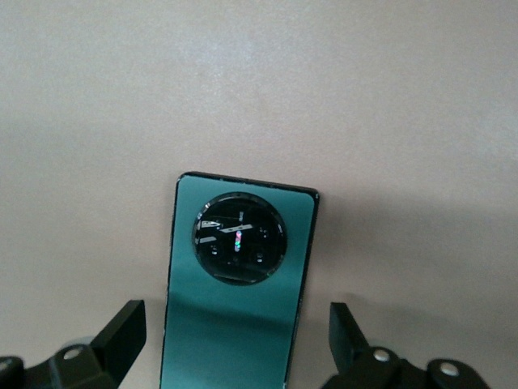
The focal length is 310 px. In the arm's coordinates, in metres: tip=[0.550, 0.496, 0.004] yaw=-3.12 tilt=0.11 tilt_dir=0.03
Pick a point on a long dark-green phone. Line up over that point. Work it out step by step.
Long dark-green phone: at (235, 283)
Going straight down, the gripper lands at: (241, 307)
Gap right in the image ≈ -0.003 m
Gap up in the image ≈ 0.015 m
Image right, in the arm's axes = (cos(yaw), sin(yaw)) = (cos(-3.12), sin(-3.12)) = (-1.000, -0.022)
Image up, in the arm's axes = (-sin(yaw), cos(yaw)) = (0.022, -1.000)
Move = gap right * image right + gap up * image up = -0.003 * (-1.000, -0.022) + 0.015 * (0.022, -1.000) = (0.003, -0.015) m
Goal = tip + move = (0.550, 0.496) + (0.003, -0.015) = (0.553, 0.481) m
Distance to move = sqrt(0.003^2 + (-0.015)^2) = 0.015 m
Lined up already (within 0.02 m)? 0.015 < 0.02, so yes
